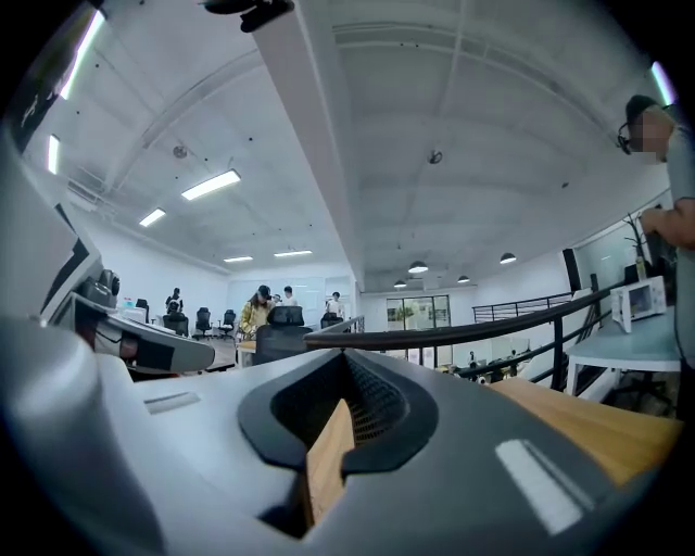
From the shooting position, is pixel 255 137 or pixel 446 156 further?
pixel 446 156

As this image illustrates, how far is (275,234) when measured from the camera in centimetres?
514.5

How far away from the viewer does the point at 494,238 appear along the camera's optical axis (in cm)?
481.4

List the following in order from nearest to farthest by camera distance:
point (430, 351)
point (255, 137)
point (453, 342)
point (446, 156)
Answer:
point (453, 342) → point (255, 137) → point (446, 156) → point (430, 351)

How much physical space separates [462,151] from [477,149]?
297 mm

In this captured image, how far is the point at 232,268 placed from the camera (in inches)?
249.65

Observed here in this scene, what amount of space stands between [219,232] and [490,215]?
856.5cm

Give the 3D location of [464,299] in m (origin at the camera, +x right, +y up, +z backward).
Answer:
(4.642, -1.037, -5.642)

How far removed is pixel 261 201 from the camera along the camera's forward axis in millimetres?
3564

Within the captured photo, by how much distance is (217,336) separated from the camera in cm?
526.7

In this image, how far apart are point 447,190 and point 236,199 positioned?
4960 mm

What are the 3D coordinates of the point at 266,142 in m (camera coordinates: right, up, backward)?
(-1.321, 2.150, -2.127)

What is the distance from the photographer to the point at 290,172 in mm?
2826

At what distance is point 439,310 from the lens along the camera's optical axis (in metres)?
5.858

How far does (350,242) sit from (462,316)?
5.726 m

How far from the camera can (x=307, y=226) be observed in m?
4.815

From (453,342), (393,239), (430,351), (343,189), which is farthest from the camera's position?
(430,351)

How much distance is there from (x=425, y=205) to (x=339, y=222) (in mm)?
2869

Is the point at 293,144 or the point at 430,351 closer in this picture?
the point at 293,144

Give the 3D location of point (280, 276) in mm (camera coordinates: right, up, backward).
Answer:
(-2515, -129, -6000)

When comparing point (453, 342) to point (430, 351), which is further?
point (430, 351)

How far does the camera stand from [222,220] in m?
4.117

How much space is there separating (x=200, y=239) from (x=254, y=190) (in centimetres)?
395.5
